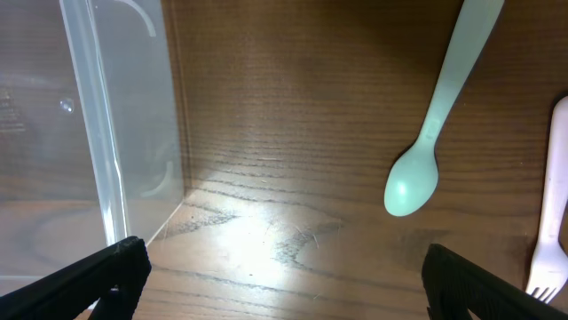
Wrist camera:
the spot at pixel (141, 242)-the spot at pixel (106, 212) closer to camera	the spot at pixel (141, 242)
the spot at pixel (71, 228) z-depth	0.245 meters
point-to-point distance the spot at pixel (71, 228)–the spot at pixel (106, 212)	0.038 meters
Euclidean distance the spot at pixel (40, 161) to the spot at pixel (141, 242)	0.202 meters
